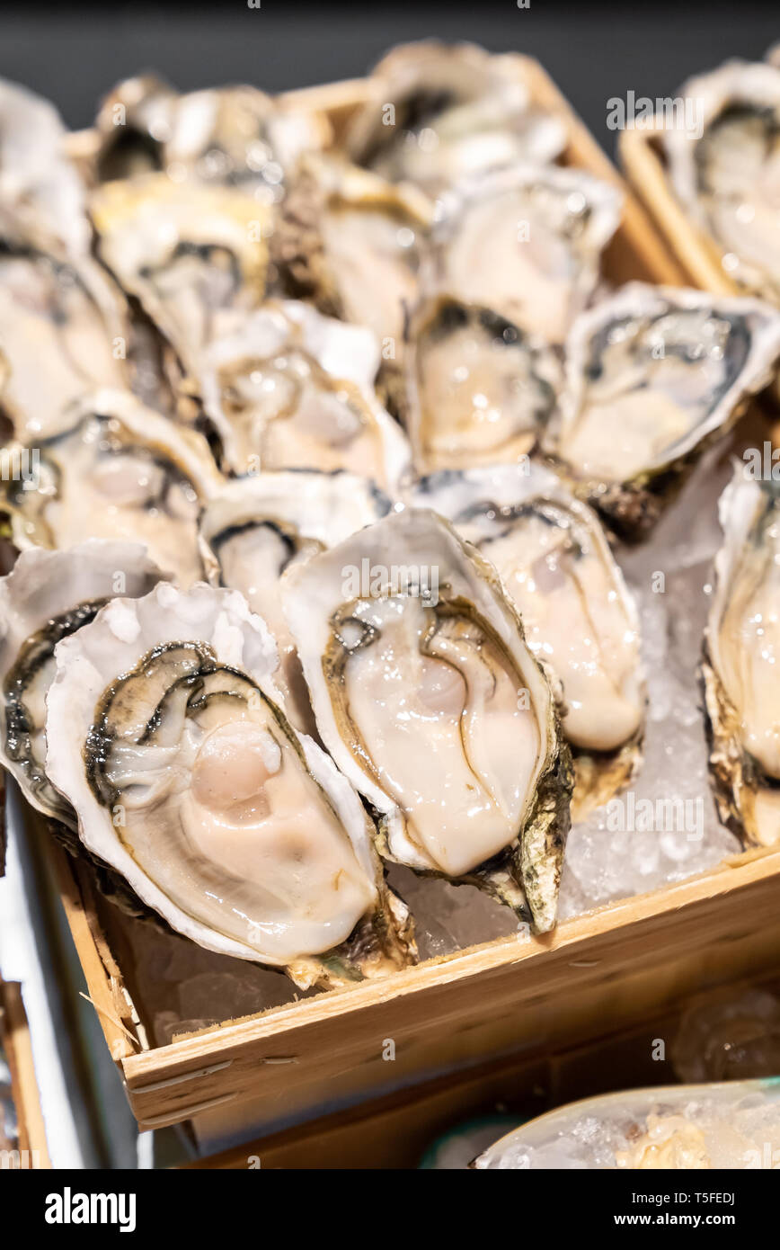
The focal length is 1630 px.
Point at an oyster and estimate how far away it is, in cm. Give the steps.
Pixel: (435, 707)
Endpoints: (352, 538), (544, 928)
Span in the image = sqrt((544 - 352)^2 + (928 - 538)^2) = 435 px
Actual span ≈ 10.5 cm
Depth = focal length * actual span / span in the image = 1630 * 10.5 / 435 = 39.3 cm
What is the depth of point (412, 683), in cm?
40.6
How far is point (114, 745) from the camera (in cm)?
38.3
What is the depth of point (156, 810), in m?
0.386
